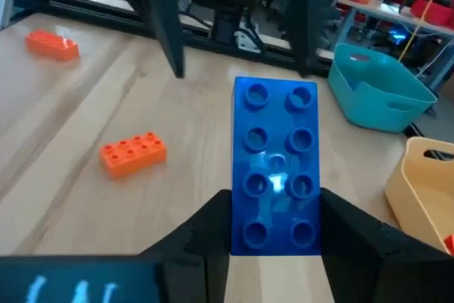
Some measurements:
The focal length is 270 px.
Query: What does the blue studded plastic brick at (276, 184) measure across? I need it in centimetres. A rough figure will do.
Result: Approx. 3 cm.
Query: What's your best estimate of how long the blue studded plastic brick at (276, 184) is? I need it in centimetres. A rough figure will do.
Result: Approx. 6 cm.
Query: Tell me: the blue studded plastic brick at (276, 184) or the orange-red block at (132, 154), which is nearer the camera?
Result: The blue studded plastic brick.
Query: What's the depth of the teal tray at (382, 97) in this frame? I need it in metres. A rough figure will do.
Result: Approx. 0.43 m.
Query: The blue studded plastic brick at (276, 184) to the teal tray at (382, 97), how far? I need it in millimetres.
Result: Approx. 399 mm.
